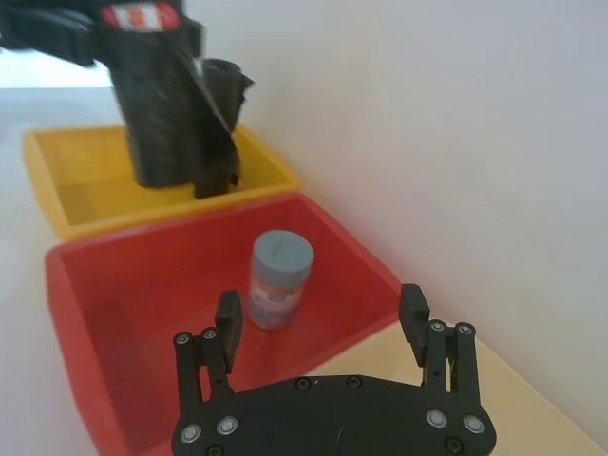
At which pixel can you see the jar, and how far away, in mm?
(280,279), 283 mm

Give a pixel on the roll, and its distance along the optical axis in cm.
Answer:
[166, 105], 19.1 cm

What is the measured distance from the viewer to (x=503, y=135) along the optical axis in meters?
0.251

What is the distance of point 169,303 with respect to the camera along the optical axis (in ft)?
1.064

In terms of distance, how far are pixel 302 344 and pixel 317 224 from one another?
0.368 feet

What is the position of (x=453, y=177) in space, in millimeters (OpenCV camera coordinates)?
(115, -39, 289)

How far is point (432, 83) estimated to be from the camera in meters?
0.282

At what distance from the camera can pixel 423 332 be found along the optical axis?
15.0 cm

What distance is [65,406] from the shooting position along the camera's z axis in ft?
0.837

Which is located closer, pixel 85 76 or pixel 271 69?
pixel 271 69

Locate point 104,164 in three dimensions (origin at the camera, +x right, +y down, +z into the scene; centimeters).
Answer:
(-23.1, -7.2, 42.5)

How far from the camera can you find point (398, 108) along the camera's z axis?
31.2 centimetres

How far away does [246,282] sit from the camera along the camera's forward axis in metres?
0.359

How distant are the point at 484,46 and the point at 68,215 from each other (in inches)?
15.94

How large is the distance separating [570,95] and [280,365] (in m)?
0.276

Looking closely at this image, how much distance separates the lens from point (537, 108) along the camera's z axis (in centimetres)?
23.0

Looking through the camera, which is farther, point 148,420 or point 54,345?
point 54,345

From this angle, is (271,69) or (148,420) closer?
(148,420)

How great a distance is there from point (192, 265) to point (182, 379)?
223mm
